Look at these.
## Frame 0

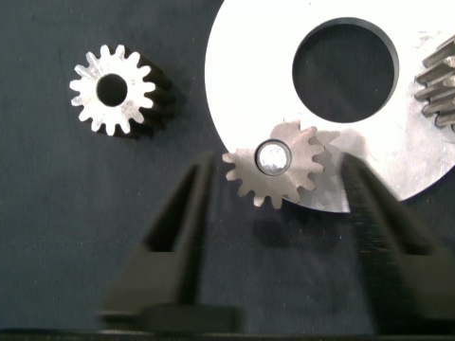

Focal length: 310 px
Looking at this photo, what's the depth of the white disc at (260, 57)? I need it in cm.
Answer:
15.1 centimetres
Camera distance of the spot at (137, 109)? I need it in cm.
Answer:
14.5 centimetres
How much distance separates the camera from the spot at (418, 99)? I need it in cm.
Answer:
14.1 centimetres
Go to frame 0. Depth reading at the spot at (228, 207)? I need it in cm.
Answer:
16.6 centimetres
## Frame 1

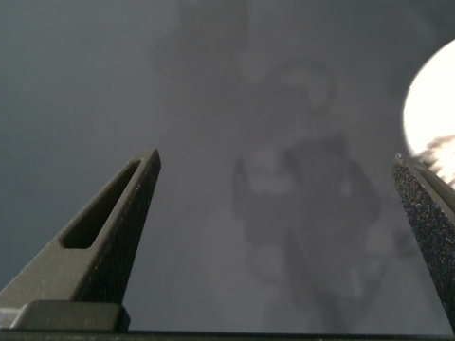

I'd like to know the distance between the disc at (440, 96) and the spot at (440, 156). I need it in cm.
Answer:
5.0 centimetres
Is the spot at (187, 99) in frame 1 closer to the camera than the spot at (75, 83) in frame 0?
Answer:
Nope
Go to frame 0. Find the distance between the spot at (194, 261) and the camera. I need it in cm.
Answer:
8.1 centimetres
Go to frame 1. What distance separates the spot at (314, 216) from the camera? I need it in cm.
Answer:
27.6 centimetres
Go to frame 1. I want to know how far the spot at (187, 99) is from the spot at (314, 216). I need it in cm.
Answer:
16.0 centimetres
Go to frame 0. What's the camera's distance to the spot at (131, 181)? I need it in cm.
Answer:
17.3 centimetres
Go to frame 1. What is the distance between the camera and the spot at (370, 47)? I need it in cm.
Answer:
25.0 centimetres
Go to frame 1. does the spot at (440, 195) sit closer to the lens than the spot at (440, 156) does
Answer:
Yep
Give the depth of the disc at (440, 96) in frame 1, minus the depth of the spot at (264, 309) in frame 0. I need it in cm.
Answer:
6.9 centimetres
